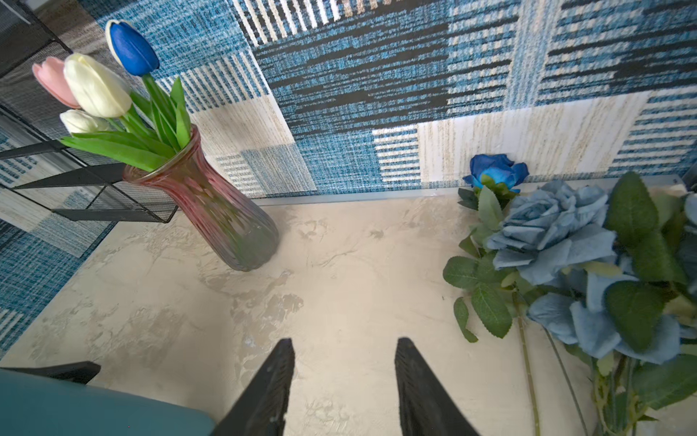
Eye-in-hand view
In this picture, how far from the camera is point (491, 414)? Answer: Point (491, 414) sits about 23.4 centimeters away.
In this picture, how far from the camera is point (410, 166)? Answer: Point (410, 166) sits about 42.4 centimeters away.
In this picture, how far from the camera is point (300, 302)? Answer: Point (300, 302) sits about 36.4 centimeters away.
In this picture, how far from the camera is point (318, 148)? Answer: Point (318, 148) sits about 44.0 centimeters away.
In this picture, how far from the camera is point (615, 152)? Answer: Point (615, 152) sits about 32.9 centimeters away.
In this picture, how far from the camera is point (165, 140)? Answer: Point (165, 140) sits about 29.2 centimeters away.
